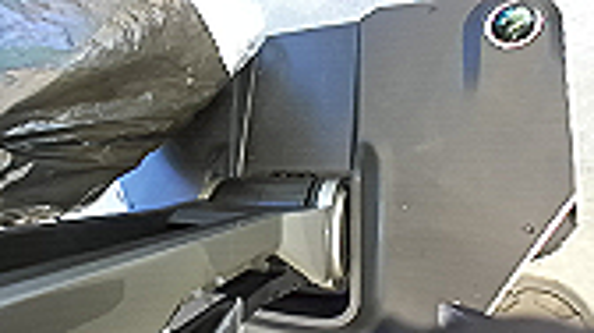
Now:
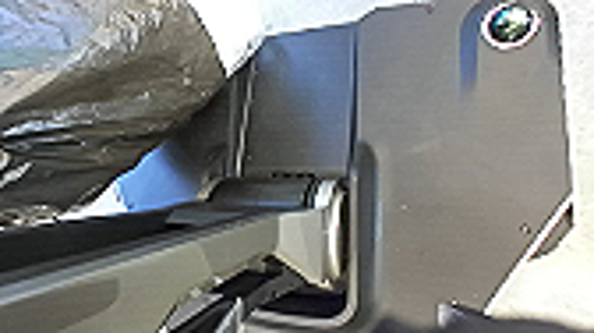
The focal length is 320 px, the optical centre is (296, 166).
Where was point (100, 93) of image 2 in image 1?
[103, 93]
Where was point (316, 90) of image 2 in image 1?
[318, 90]
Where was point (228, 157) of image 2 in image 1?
[229, 157]
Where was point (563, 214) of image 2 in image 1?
[567, 214]
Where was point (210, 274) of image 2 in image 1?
[213, 274]
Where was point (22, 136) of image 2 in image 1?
[25, 136]
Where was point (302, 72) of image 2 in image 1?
[303, 72]
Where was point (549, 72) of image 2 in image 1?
[553, 72]
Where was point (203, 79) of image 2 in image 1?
[205, 79]
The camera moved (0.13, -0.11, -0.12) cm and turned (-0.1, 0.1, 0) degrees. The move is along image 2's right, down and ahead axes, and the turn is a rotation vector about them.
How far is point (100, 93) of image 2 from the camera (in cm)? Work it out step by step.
In image 1: (103, 93)
Lens distortion: small
Corrected for the turn = (103, 93) rotated by (0.1, -0.1, 0) degrees = (102, 92)
Disparity in x = 102 − 100 = 2 px, too small to triangulate
Estimated depth ≈ 32.4 cm
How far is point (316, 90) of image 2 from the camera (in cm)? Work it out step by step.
In image 1: (318, 90)
Lens distortion: small
Corrected for the turn = (318, 90) rotated by (0.1, -0.1, 0) degrees = (317, 89)
Disparity in x = 317 − 316 = 1 px, too small to triangulate
Estimated depth ≈ 47.9 cm
